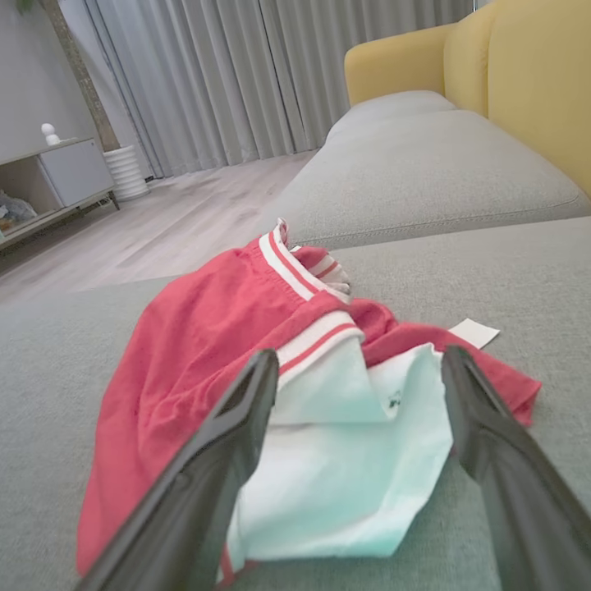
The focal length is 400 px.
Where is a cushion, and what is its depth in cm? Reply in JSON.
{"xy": [421, 175], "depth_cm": 67.1}
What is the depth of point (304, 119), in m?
3.378
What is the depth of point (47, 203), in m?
2.343
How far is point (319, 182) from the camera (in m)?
0.760
